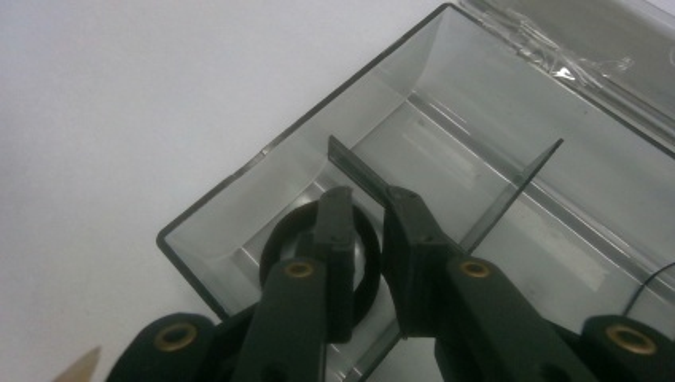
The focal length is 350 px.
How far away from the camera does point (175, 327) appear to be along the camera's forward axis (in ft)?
0.184

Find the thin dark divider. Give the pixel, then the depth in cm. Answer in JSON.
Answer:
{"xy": [362, 171], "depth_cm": 12.4}

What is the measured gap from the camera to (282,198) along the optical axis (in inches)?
5.08

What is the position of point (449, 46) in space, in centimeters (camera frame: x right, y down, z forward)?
(4.3, -5.5, 13.2)

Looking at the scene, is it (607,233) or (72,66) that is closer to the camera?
(607,233)

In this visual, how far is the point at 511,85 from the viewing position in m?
0.126

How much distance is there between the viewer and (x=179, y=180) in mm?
143

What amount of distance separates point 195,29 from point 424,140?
0.128 metres

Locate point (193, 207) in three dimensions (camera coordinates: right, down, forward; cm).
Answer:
(-3.7, 0.4, 9.0)

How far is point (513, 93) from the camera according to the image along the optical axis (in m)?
0.128

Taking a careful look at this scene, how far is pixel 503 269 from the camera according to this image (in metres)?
0.130

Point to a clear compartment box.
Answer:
(239, 191)

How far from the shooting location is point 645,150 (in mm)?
109

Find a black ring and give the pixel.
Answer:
(366, 239)

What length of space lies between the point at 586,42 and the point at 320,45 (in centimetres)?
13.7

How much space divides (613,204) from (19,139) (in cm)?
24.5

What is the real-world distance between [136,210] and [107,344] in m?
0.049

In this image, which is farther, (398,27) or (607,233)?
(398,27)

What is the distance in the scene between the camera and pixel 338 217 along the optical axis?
0.276 ft
